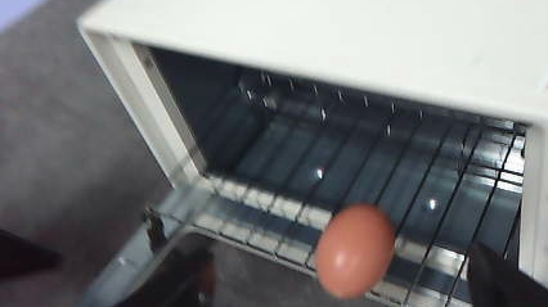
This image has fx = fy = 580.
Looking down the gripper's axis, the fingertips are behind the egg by 8.0 in.
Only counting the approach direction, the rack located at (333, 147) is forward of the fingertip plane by 14.4 in.
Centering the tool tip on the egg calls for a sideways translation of 0.4 in to the right.
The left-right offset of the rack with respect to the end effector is 0.2 in to the left.
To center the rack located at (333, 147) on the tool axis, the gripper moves 0.2 in to the left and 5.2 in down.
